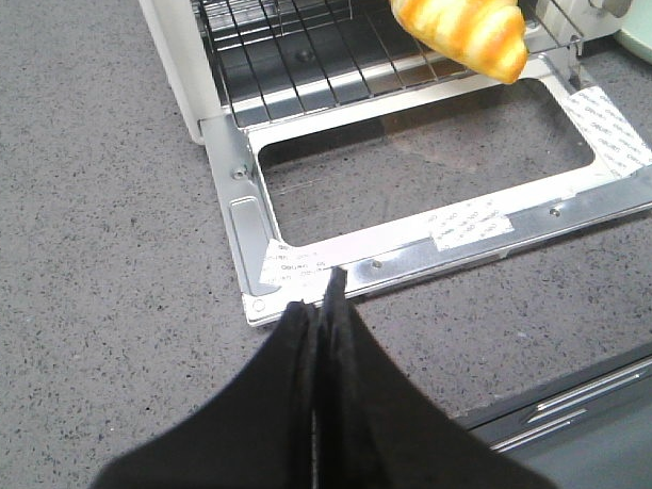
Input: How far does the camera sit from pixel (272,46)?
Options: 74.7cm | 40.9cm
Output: 40.9cm
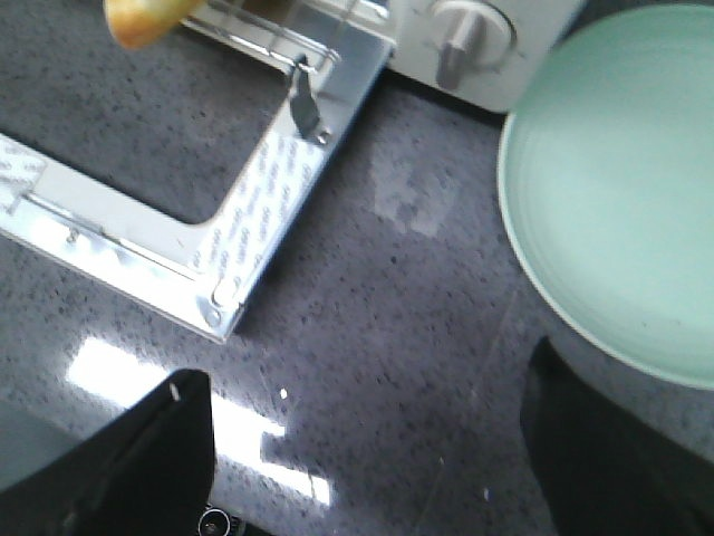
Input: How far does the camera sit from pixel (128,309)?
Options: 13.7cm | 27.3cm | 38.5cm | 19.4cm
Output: 27.3cm
